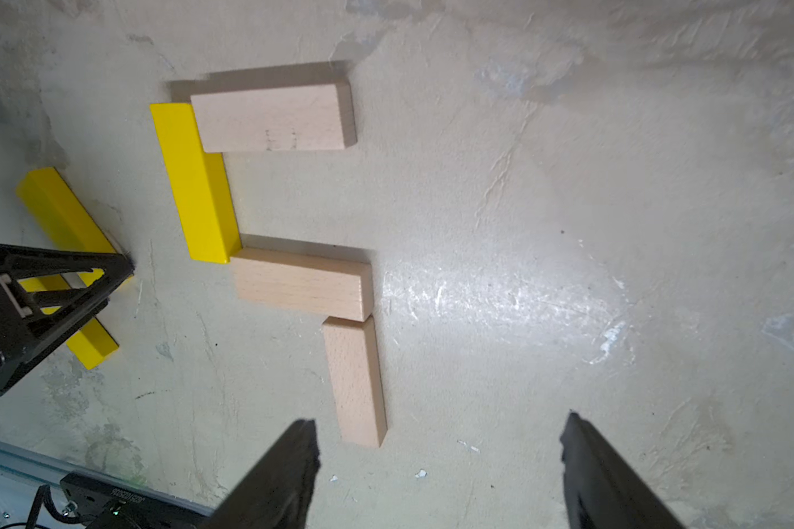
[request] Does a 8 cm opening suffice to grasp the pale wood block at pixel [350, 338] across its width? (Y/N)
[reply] Y
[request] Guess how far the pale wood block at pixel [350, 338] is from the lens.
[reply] 23.4 cm
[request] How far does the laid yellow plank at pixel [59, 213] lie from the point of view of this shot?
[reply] 26.5 cm
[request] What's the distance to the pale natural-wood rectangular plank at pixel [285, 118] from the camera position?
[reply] 19.5 cm
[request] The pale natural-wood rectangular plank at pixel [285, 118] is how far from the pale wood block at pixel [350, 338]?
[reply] 12.3 cm
